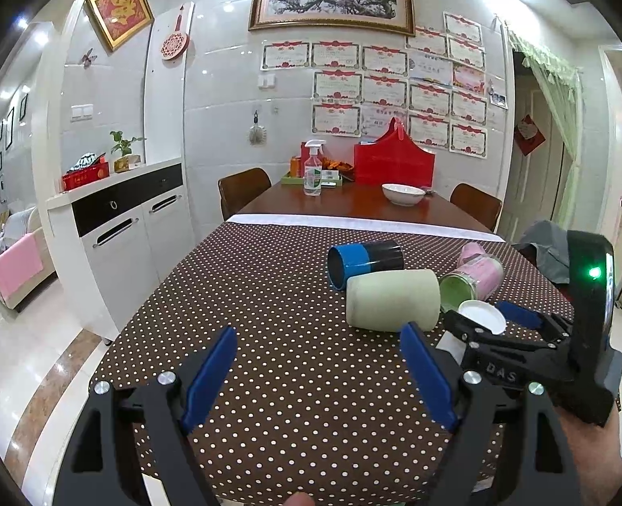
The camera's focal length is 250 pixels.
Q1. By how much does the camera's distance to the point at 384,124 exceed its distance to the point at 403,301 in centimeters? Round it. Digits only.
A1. 98

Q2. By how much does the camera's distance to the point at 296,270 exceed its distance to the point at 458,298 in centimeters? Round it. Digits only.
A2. 12

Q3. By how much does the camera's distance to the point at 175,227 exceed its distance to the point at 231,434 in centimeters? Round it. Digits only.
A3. 124

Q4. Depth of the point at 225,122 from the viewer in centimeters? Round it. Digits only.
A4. 130

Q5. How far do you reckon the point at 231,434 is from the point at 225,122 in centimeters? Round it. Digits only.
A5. 155

